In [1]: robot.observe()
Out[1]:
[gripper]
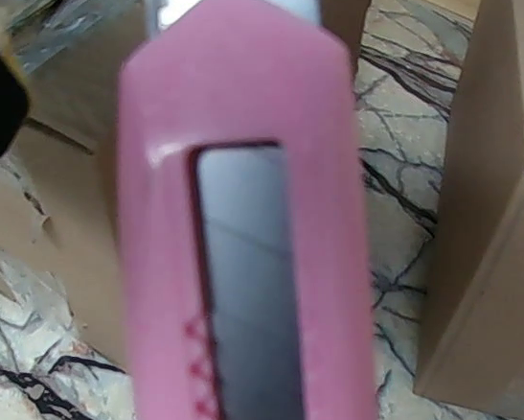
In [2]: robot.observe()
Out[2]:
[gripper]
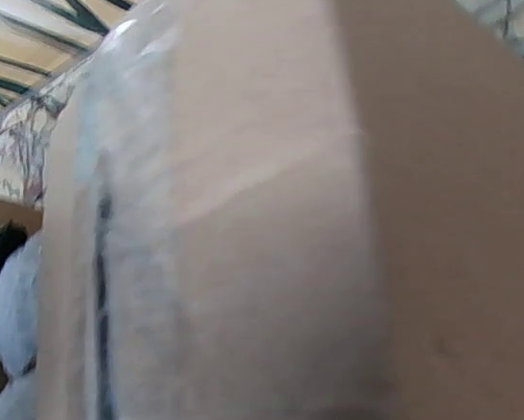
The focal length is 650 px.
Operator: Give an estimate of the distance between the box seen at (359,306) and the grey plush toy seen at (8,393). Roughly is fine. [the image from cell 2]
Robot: 11 inches or so.
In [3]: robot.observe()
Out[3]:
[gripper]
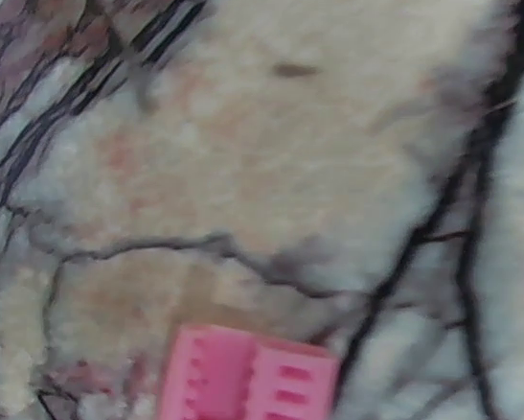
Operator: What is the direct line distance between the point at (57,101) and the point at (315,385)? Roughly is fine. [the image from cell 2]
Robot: roughly 24 inches
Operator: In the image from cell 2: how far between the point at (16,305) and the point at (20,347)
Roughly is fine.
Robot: 1 inch
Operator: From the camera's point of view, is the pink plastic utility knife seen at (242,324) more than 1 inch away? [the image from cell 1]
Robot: Yes
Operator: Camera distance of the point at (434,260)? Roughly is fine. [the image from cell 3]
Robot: It's about 5 inches away.
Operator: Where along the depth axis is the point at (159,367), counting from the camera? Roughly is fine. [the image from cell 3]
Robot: Roughly 6 inches from the viewpoint.
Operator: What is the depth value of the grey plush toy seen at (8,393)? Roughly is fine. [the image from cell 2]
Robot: Roughly 12 inches.
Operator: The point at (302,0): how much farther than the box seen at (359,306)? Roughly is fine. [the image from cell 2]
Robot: My estimate is 1 inch.
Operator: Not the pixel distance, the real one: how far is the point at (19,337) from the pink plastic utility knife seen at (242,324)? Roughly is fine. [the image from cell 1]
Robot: Roughly 12 inches.
